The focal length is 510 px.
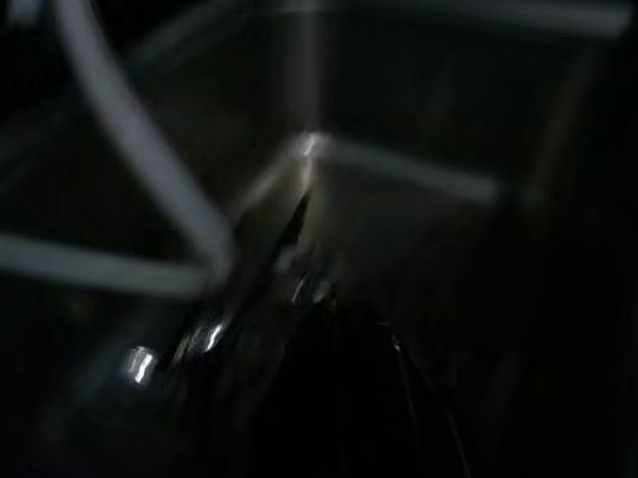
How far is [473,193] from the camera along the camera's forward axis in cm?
55.8

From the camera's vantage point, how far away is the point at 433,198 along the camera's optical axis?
0.57 meters

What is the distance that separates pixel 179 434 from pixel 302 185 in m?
0.32

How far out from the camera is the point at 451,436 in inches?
2.89

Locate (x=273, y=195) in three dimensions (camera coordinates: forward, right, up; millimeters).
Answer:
(585, -52, 49)

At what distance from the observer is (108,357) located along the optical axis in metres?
0.41

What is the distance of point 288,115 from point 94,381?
0.35 m

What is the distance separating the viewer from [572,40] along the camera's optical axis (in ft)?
1.50

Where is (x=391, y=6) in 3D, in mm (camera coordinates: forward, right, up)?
(508, 71, 229)

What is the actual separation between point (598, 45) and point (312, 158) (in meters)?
0.30

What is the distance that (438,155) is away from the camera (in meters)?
0.56

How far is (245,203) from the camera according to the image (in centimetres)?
56.7

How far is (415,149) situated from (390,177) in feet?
0.14

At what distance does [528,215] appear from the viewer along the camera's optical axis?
1.729 feet

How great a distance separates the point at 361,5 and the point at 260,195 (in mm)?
224

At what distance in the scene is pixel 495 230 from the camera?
1.718ft

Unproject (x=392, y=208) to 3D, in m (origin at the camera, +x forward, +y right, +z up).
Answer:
(0.566, 0.081, 0.034)
